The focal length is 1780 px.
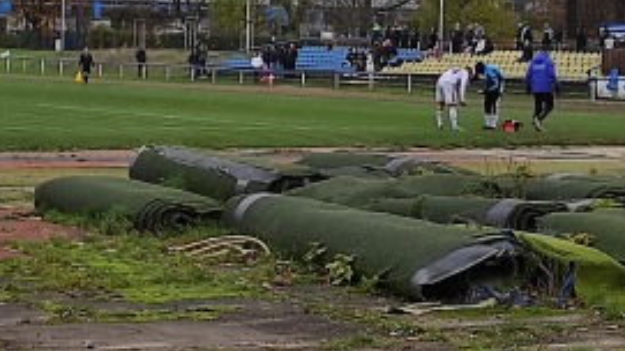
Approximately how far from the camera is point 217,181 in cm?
2056

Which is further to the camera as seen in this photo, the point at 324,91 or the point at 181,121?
the point at 324,91

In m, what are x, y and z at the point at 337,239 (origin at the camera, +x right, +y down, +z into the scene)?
(0.22, 0.55, 15.62)

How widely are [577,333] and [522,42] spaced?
65.9 m

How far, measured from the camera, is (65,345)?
11.9 metres

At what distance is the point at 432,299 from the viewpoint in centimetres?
1375

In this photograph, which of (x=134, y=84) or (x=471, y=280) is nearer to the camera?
(x=471, y=280)

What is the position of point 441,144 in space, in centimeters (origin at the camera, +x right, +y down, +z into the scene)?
(253, -61, 3482)

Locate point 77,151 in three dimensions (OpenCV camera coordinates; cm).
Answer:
(-420, -44, 3219)

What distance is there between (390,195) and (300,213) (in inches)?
78.6

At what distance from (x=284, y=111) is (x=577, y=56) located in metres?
26.6

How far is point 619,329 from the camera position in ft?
41.6

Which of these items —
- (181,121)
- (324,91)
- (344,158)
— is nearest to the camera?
(344,158)

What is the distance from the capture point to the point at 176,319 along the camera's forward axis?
43.0 ft

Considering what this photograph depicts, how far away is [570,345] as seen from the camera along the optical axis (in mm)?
11944

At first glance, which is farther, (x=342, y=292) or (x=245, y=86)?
(x=245, y=86)

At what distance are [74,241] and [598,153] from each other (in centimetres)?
1699

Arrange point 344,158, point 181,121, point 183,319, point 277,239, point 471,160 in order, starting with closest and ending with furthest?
point 183,319 → point 277,239 → point 344,158 → point 471,160 → point 181,121

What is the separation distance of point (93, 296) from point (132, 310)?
2.77ft

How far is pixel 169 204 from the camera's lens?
18763mm

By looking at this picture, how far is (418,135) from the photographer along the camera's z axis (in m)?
37.4

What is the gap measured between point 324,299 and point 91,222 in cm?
591

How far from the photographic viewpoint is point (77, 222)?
1974cm
